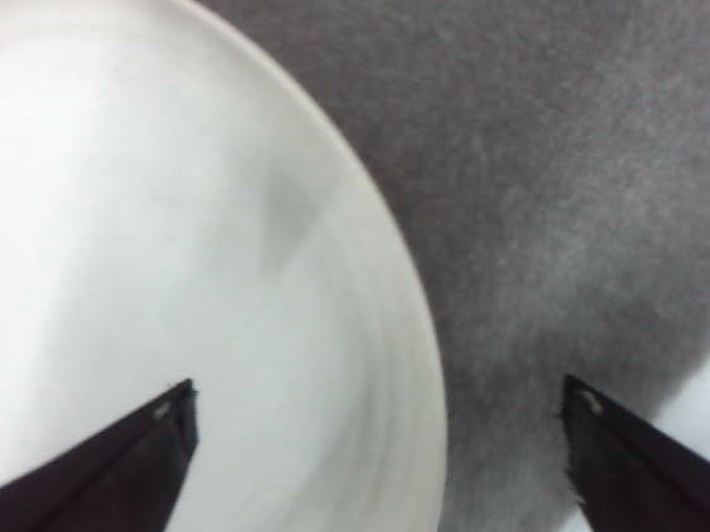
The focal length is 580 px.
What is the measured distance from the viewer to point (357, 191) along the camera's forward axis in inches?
4.75

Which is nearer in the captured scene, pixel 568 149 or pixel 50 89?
pixel 568 149

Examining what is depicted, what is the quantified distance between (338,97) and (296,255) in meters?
0.038

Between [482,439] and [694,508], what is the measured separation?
65 millimetres

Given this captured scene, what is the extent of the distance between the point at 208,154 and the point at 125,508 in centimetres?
7.8

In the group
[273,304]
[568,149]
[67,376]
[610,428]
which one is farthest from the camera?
[67,376]

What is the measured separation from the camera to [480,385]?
0.138m

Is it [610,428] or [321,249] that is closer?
[610,428]

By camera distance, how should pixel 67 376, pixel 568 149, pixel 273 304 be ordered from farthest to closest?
pixel 67 376 > pixel 273 304 > pixel 568 149

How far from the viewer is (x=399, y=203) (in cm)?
13.4

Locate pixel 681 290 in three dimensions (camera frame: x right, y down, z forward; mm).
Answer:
(70, 5, 121)

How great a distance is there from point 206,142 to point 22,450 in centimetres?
11.8

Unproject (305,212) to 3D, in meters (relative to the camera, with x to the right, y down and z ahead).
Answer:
(-0.011, -0.012, 0.130)

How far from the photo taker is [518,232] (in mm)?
128

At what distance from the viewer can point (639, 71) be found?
0.115 m

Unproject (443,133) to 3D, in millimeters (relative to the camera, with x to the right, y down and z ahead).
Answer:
(20, -30, 128)

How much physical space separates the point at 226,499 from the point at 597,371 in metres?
0.105

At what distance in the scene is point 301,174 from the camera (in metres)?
0.127

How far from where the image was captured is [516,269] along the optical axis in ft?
0.426

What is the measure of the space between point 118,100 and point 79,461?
8.8 cm

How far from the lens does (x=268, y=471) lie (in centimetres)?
15.6

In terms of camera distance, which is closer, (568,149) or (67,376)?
(568,149)

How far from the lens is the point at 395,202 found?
0.442 feet
